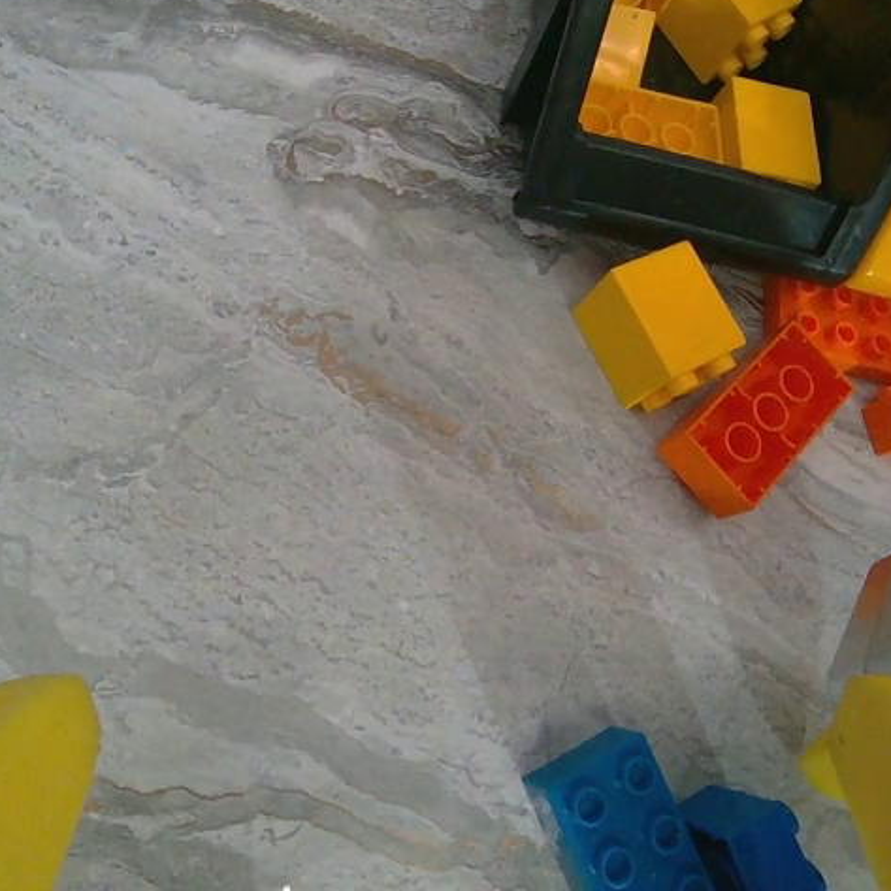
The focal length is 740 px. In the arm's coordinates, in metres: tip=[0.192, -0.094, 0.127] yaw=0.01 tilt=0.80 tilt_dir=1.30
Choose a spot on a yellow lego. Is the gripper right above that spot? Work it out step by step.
Yellow lego: at (656, 324)
Where the gripper would land: (349, 696)
Error right in the image: about 0.084 m
Error up in the image: about 0.106 m
Image right, in the arm's axes = (cos(yaw), sin(yaw)) = (cos(0.01), sin(0.01)) = (1.000, 0.010)
Image up, in the arm's axes = (-sin(yaw), cos(yaw)) = (-0.010, 1.000)
Move = error right * image right + error up * image up = 0.084 * (1.000, 0.010) + 0.106 * (-0.010, 1.000) = (0.083, 0.107) m
New position = tip + move = (0.192, -0.094) + (0.083, 0.107) = (0.275, 0.013) m
Length of the move = sqrt(0.083^2 + 0.107^2) = 0.135 m
Lined up (within 0.02 m)? 0.135 >= 0.02, so no
